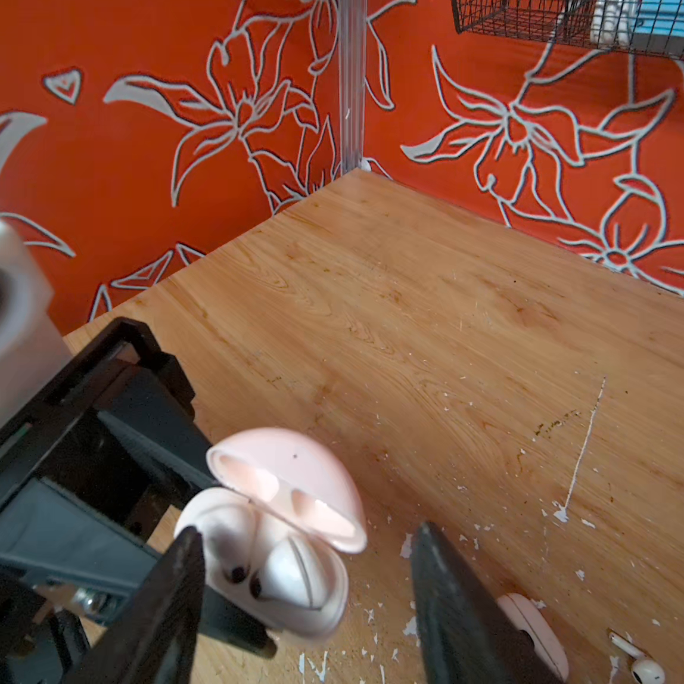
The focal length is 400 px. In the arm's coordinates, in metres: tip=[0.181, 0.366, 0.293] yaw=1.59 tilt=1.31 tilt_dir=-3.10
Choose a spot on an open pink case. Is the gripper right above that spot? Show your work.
Open pink case: at (308, 473)
Spot straight below the gripper: (315, 556)
Offset right in the picture ≈ -0.001 m
Offset up in the picture ≈ 0.016 m
Picture right, in the arm's axes = (cos(yaw), sin(yaw)) = (cos(1.59), sin(1.59)) = (-0.019, 1.000)
Picture up, in the arm's axes = (-sin(yaw), cos(yaw)) = (-1.000, -0.019)
Move = offset right × picture right + offset up × picture up = -0.001 × (-0.019, 1.000) + 0.016 × (-1.000, -0.019) = (-0.016, -0.001) m
Target = tip + move = (0.181, 0.366) + (-0.016, -0.001) = (0.165, 0.365) m
Length of the move = √((-0.016)² + (-0.001)²) = 0.016 m
Lined up (within 0.02 m)? 0.016 < 0.02, so yes
